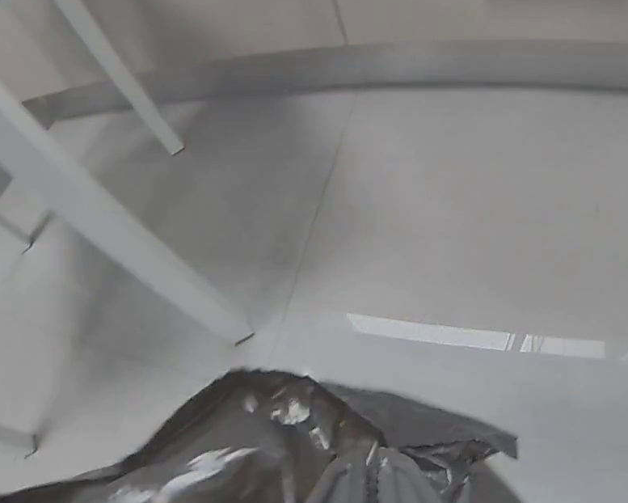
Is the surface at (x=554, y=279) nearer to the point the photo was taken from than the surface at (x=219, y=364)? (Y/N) Y.
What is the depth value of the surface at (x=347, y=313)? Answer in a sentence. It's about 42.4 cm away.
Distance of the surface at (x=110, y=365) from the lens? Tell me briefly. About 48.8 cm from the camera.
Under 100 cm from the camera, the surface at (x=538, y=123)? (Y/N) Y.
